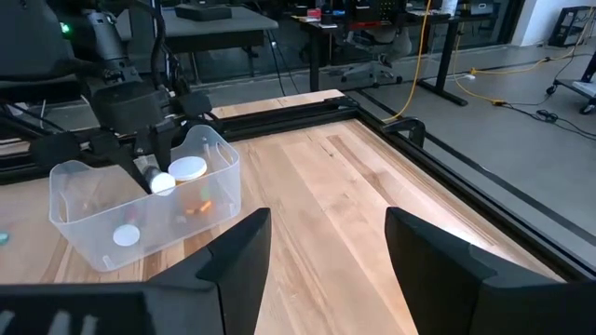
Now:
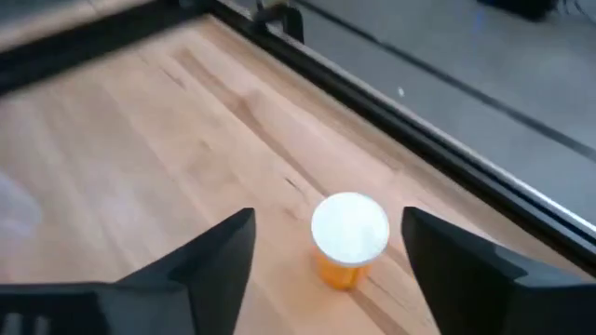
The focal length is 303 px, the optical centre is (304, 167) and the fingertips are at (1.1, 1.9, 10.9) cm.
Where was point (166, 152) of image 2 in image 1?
[319, 193]
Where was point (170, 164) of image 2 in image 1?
[322, 201]
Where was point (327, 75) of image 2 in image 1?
[438, 167]
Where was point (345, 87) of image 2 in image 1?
[453, 178]
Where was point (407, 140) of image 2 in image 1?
[501, 223]
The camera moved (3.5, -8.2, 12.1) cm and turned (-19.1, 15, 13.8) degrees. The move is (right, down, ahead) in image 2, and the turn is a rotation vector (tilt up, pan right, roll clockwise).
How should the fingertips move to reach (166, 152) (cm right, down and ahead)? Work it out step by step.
Match in image 1: (319, 193)
Lens distortion: small
Without the rotation = (319, 193) rotated by (19.1, -15, -13.8) degrees = (231, 96)
Parallax in x = 231 - 166 = 65 px
Pixels from centre = 231 - 304 = -73 px
Depth = (focal length * move right - pixels from centre * move ahead) / parallax = (303 * 3.5 - (-73) * 12.1) / 65 = (1060.5 - (-883.3)) / 65 = 1943.8 / 65 = 29.9 cm
Right of the camera = (x - centre x) * depth / focal length = (166 - 304) * 29.9 / 303 = -13.6 cm
Down from the camera = (y - centre y) * depth / focal length = (152 - 167) * 29.9 / 303 = -1.5 cm
Offset = (right, down, depth) - fingertips = (-13.6, -1.5, 29.9) - (1.1, 1.9, 10.9) = (-14.7, -3.4, 19.0) cm
Between the fingers? no
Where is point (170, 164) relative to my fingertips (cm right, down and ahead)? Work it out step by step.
Match in image 1: (322, 201)
Lens distortion: small
Without the rotation = (322, 201) rotated by (19.1, -15, -13.8) degrees = (237, 103)
Parallax in x = 237 - 170 = 67 px
Pixels from centre = 237 - 304 = -67 px
Depth = (focal length * move right - pixels from centre * move ahead) / parallax = (303 * 3.5 - (-67) * 12.1) / 67 = (1060.5 - (-810.7)) / 67 = 1871.2 / 67 = 27.9 cm
Right of the camera = (x - centre x) * depth / focal length = (170 - 304) * 27.9 / 303 = -12.3 cm
Down from the camera = (y - centre y) * depth / focal length = (164 - 167) * 27.9 / 303 = -0.3 cm
Offset = (right, down, depth) - fingertips = (-12.3, -0.3, 27.9) - (1.1, 1.9, 10.9) = (-13.4, -2.2, 17.0) cm
Between the fingers? no
